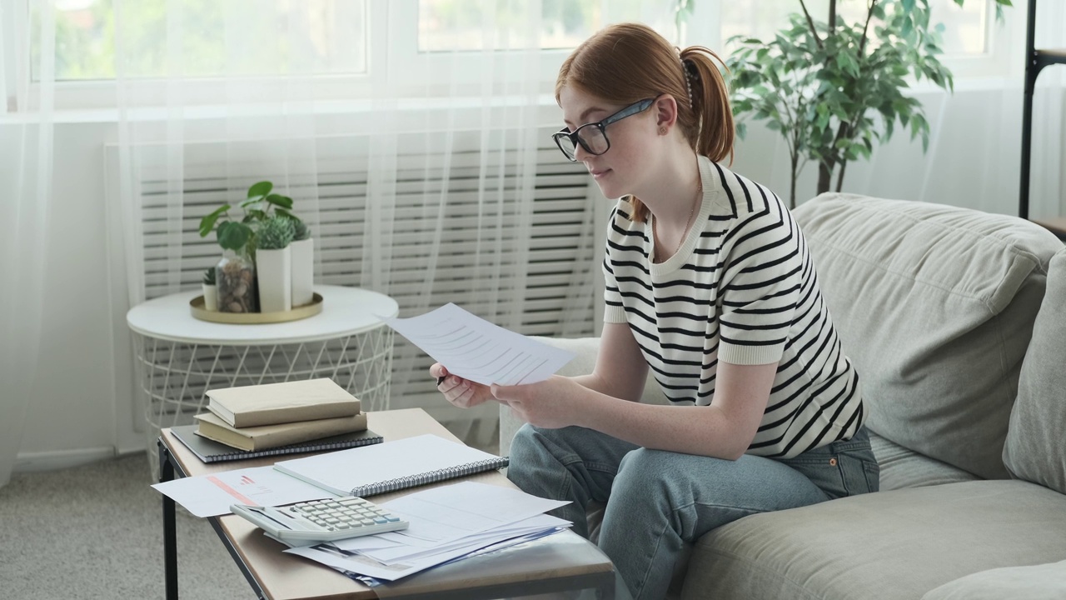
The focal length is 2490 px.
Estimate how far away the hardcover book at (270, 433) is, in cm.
324.1
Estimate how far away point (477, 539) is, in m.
2.892
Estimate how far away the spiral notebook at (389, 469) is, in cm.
315.6
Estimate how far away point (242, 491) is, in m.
3.065
